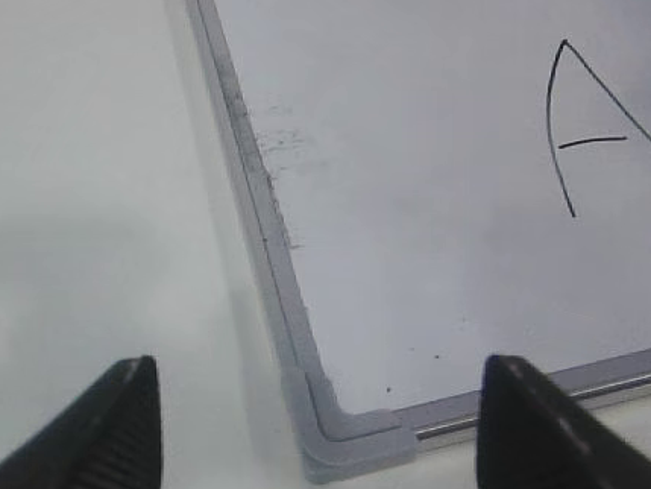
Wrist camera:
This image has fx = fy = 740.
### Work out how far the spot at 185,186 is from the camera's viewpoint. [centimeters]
around 40.2 cm

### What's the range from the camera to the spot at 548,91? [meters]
around 0.446 m

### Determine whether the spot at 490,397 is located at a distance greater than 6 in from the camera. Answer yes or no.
no

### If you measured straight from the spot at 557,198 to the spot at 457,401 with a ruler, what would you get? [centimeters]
around 13.3 cm

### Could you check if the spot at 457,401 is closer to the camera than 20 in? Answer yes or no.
yes

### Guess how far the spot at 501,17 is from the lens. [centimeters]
around 48.9 cm

